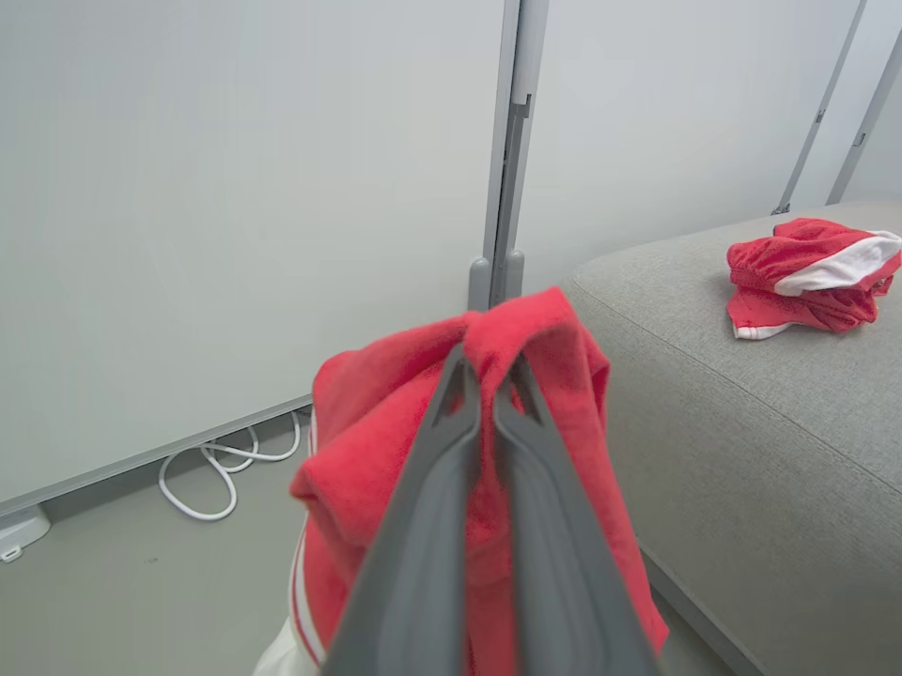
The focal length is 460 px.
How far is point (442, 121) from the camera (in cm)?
62.7
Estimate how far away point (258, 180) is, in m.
0.522
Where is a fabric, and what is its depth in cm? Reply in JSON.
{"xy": [810, 273], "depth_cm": 38.3}
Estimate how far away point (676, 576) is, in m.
0.451
